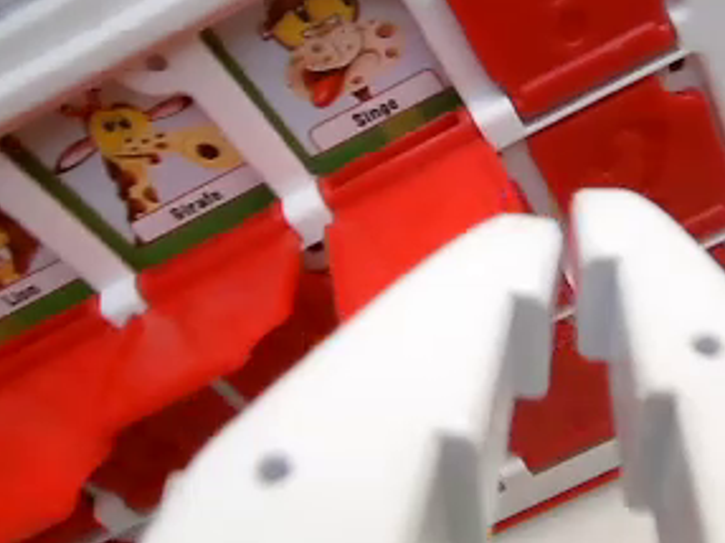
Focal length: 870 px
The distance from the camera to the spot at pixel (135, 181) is 13.2 centimeters.
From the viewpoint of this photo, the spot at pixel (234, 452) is 6.7 centimeters away.
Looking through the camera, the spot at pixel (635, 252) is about 8.4 centimeters away.
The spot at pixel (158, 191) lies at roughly 13.4 centimeters from the camera.
